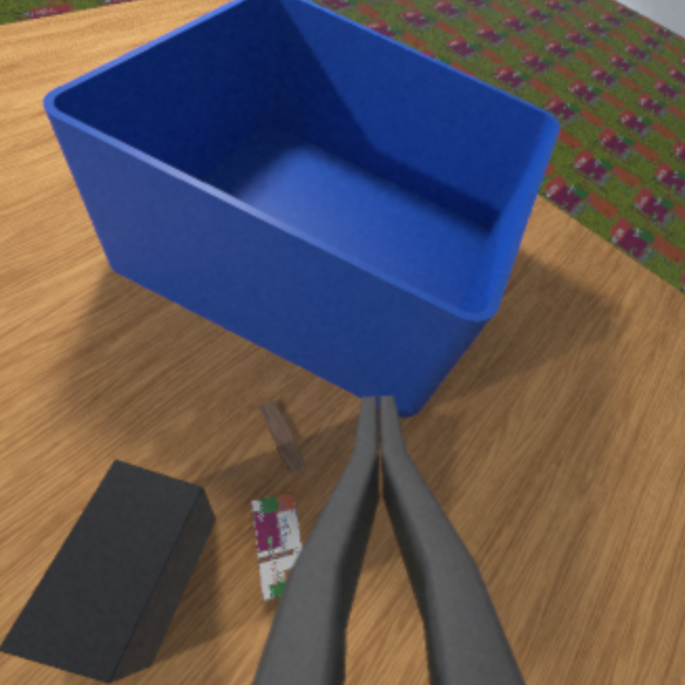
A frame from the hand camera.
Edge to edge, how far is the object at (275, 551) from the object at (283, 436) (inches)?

0.6

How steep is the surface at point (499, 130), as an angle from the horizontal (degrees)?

90

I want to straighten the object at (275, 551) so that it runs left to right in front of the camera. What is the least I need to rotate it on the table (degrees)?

77

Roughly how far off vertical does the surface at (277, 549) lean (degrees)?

90

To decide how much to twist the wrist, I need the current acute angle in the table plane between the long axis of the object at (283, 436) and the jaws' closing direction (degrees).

60

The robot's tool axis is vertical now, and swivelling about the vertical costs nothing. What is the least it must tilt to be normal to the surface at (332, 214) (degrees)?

0

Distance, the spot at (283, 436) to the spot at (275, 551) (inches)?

3.4

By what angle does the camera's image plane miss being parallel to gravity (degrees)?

58

